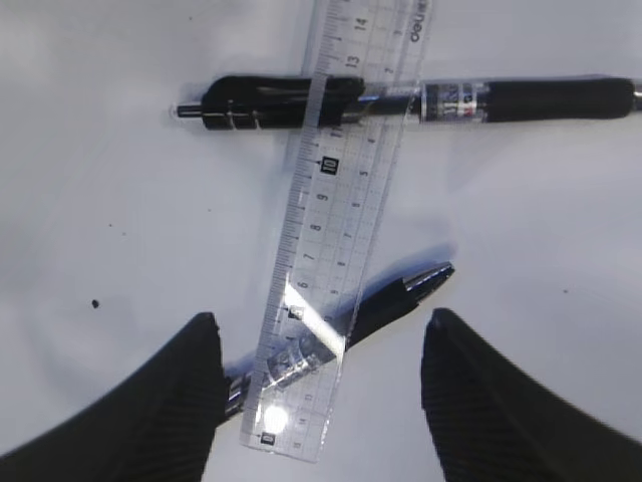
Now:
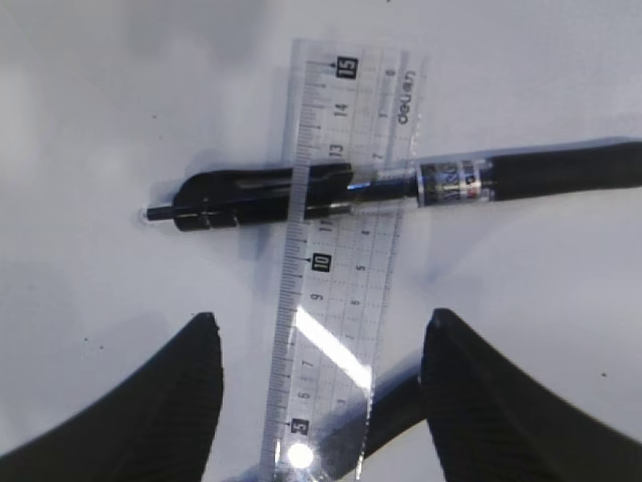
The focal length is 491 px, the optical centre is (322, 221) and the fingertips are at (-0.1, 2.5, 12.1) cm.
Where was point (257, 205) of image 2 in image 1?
[277, 109]
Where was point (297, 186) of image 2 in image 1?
[315, 93]
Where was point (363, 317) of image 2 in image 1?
[361, 218]
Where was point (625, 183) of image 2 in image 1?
[604, 114]
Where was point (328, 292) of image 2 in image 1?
[333, 194]
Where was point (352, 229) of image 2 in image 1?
[360, 137]
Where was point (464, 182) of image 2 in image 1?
[463, 101]
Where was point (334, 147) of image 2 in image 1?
[351, 58]
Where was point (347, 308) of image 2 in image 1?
[348, 209]
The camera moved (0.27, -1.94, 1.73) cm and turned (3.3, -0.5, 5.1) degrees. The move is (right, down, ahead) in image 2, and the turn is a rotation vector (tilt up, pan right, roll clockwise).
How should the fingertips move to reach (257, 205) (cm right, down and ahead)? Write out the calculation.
Same point in image 1: (277, 109)
Lens distortion: small
Without the rotation = (277, 109) rotated by (-3.3, 0.5, -5.1) degrees = (273, 143)
Parallax in y = 143 - 205 = -62 px
Pixels from centre = 143 - 221 = -78 px
Depth = (focal length · move down - pixels from centre · move ahead) / parallax = (491 · (-1.94) - (-78) · 1.73) / (-62) = (-952.54 - (-134.94)) / (-62) = -817.6 / (-62) = 13.2 cm
Right of the camera = (x - centre x) · depth / focal length = (257 - 322) · 13.2 / 491 = -1.7 cm
Down from the camera = (y - centre y) · depth / focal length = (205 - 221) · 13.2 / 491 = -0.4 cm
Offset = (right, down, depth) - fingertips = (-1.7, -0.4, 13.2) - (-0.1, 2.5, 12.1) = (-1.6, -2.9, 1.1) cm
Between the fingers? no
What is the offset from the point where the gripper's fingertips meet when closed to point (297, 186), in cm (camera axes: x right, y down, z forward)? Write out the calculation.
Same point in image 1: (315, 93)
Lens distortion: small
Without the rotation = (315, 93) rotated by (-3.3, 0.5, -5.1) degrees = (309, 124)
Parallax in y = 124 - 186 = -62 px
Pixels from centre = 124 - 221 = -97 px
Depth = (focal length · move down - pixels from centre · move ahead) / parallax = (491 · (-1.94) - (-97) · 1.73) / (-62) = (-952.54 - (-167.81)) / (-62) = -784.73 / (-62) = 12.7 cm
Right of the camera = (x - centre x) · depth / focal length = (297 - 322) · 12.7 / 491 = -0.6 cm
Down from the camera = (y - centre y) · depth / focal length = (186 - 221) · 12.7 / 491 = -0.9 cm
Offset = (right, down, depth) - fingertips = (-0.6, -0.9, 12.7) - (-0.1, 2.5, 12.1) = (-0.5, -3.4, 0.6) cm
Between the fingers? no
